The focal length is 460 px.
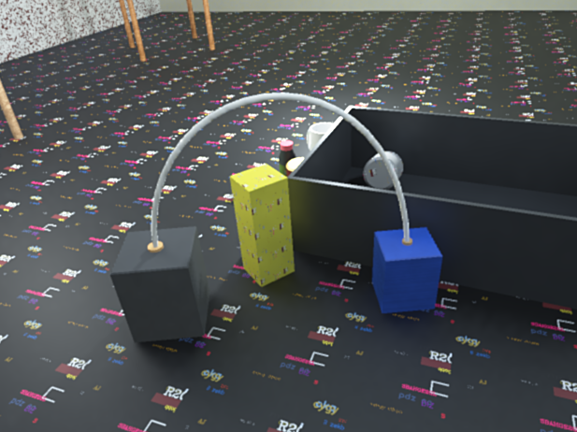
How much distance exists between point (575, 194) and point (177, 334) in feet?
3.03

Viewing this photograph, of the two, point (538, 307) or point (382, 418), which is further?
point (538, 307)

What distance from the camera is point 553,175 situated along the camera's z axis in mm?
1040

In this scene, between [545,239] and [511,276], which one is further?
[511,276]

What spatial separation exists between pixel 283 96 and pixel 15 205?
37.13 inches

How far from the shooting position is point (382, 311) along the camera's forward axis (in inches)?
30.66

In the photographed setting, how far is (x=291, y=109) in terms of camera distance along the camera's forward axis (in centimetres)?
165.1

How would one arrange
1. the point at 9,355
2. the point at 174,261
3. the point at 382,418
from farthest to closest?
the point at 9,355, the point at 174,261, the point at 382,418

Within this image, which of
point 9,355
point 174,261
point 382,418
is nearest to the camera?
point 382,418

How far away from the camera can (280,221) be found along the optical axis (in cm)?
81.1

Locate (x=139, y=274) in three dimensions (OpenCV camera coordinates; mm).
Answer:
(-222, 87, 683)

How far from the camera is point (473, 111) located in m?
1.53

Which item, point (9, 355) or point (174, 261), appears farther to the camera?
point (9, 355)

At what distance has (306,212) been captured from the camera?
2.888 feet

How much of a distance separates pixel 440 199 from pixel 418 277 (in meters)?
0.14

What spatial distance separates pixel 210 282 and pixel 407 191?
53.2cm

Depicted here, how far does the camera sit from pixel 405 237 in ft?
2.42

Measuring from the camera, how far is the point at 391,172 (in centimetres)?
65.8

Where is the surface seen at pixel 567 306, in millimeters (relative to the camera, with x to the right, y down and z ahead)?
(469, 152, 763)

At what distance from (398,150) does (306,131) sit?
0.40m

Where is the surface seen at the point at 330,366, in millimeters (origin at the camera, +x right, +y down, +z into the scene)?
(64, 229, 696)

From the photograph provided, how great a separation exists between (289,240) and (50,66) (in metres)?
2.19

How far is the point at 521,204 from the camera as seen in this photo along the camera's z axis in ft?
3.38
